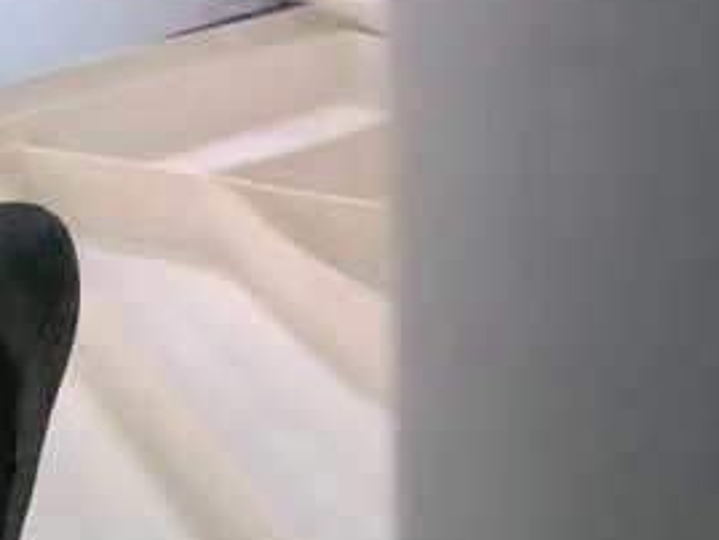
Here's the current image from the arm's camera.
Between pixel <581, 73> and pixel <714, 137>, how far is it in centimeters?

0.7

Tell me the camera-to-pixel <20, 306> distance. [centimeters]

8.1

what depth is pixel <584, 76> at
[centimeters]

4.9

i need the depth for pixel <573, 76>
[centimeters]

4.9

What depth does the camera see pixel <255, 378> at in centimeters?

30.0

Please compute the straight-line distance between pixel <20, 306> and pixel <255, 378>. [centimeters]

22.1

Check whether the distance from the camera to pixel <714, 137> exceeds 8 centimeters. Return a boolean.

False

